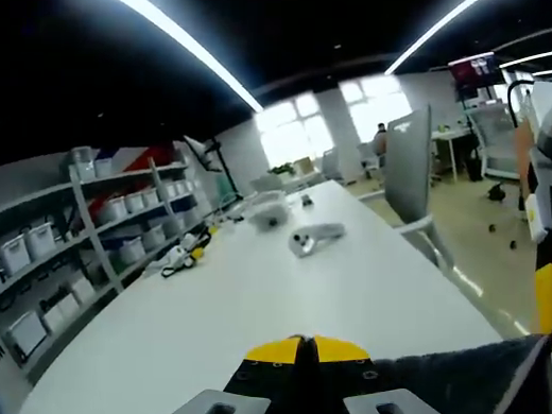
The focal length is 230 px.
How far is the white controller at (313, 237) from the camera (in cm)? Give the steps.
Real size: about 13.3 cm
Opposite edges: (289, 246), (344, 228)
Apparent size = sqrt((344 - 289)^2 + (246 - 228)^2) = 58 px
Distance from the camera = focal length * real size / apparent size = 230 * 13.3 / 58 = 52.7 cm
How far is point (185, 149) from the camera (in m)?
4.272
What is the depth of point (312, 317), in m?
0.289
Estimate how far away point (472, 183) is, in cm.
273.3
